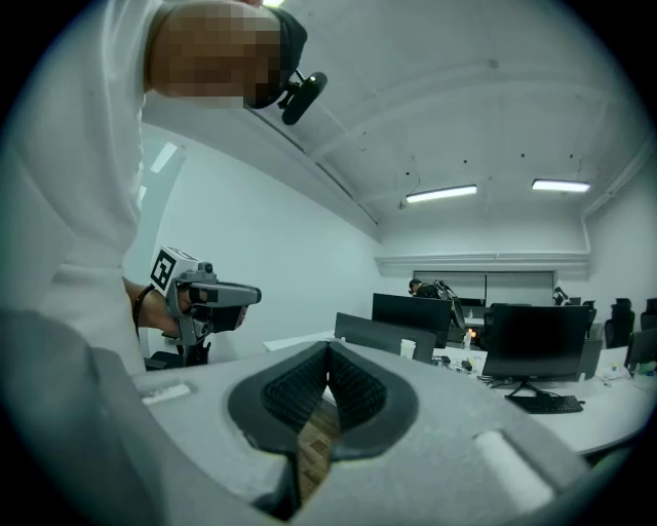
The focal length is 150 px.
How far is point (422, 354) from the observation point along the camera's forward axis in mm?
844

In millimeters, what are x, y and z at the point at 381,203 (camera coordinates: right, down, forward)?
(1356, -1539, 3839)

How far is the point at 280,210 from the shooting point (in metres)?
1.98

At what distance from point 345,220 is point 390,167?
139.7 cm

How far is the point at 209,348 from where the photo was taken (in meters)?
1.22

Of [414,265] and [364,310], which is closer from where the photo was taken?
[364,310]

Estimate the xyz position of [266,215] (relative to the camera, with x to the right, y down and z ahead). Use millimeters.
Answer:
(-804, -587, 1816)

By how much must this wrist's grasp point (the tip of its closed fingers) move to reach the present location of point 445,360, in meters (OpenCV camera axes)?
(0.795, 0.622, 0.700)

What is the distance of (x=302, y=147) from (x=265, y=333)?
2981 mm

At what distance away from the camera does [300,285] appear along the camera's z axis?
7.093 feet

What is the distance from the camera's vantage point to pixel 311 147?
7.753ft

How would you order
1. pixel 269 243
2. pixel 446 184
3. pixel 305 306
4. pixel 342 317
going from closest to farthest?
1. pixel 342 317
2. pixel 269 243
3. pixel 305 306
4. pixel 446 184

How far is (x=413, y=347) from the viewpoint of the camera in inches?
32.32

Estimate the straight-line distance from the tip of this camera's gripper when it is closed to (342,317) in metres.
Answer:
1.30

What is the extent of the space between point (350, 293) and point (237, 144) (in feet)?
10.19

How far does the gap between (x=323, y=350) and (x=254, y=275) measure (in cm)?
179.9

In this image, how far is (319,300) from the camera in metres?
2.42

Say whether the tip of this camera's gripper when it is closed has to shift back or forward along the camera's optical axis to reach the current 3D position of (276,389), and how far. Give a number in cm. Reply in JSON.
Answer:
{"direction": "back", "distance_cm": 4.8}

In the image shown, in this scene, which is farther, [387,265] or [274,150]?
[387,265]

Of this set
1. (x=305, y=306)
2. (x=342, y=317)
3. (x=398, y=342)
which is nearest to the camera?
(x=398, y=342)

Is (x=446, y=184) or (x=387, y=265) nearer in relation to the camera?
(x=446, y=184)

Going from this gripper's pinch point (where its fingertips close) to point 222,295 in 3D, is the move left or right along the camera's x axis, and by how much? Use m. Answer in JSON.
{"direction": "left", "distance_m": 0.153}

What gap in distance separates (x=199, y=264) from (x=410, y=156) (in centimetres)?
318.6

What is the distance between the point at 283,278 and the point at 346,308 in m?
1.51

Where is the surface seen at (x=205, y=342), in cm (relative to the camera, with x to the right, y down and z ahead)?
(-125.6, 81.6, 120.0)

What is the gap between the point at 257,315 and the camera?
1.66m

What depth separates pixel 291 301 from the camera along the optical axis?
2030 millimetres
